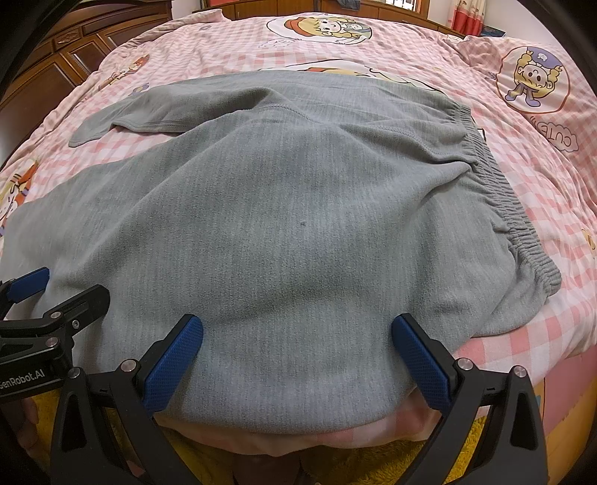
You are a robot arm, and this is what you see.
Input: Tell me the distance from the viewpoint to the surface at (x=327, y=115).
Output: Maybe 6.3 in.
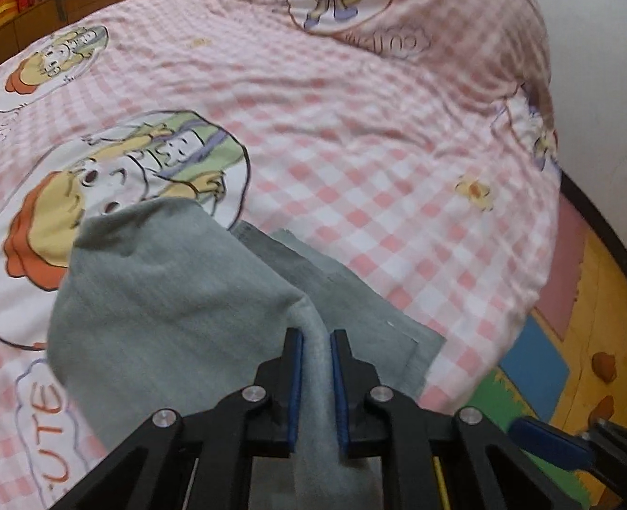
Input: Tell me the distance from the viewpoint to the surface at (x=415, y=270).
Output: Maybe 8.7 in.
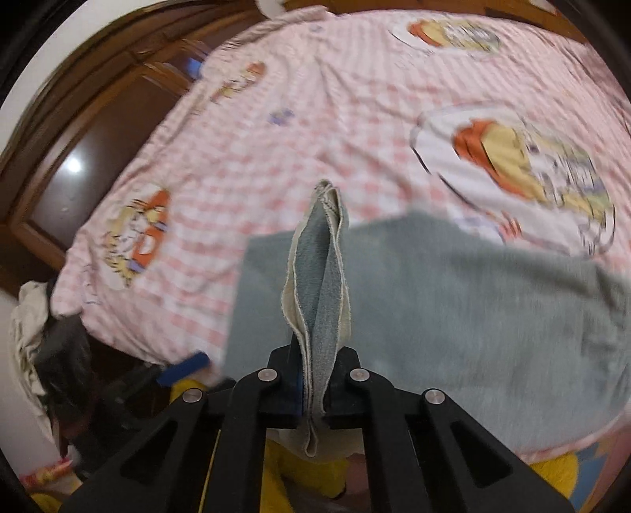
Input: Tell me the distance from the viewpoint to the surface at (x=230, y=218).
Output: Maybe 12.1 in.
